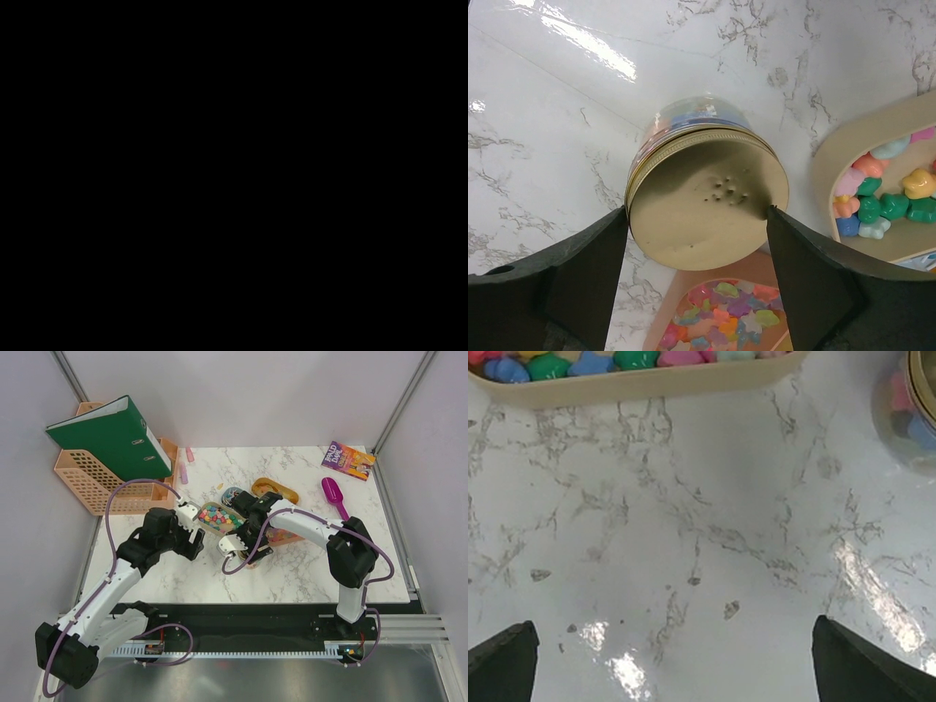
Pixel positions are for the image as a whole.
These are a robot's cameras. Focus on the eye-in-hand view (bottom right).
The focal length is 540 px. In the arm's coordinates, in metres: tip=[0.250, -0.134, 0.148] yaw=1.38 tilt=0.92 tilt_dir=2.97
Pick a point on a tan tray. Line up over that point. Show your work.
Tan tray: pixel (644, 387)
Spot straight below the gripper: (681, 612)
Offset right in the image ~ -0.018 m
Offset up in the image ~ 0.112 m
Image right, in the arm's axes = (cos(yaw), sin(yaw)) = (cos(1.38), sin(1.38)) = (0.190, 0.982)
Image up, in the arm's axes = (-sin(yaw), cos(yaw)) = (-0.982, 0.190)
Move = offset right * image right + offset up * image up = -0.018 * (0.190, 0.982) + 0.112 * (-0.982, 0.190) = (-0.113, 0.004) m
Target = tip + move = (0.250, -0.134) + (-0.113, 0.004) = (0.137, -0.130) m
Distance to move = sqrt((-0.113)**2 + 0.004**2) = 0.113 m
Lined up to begin with (within 0.02 m)? 0.113 >= 0.02, so no
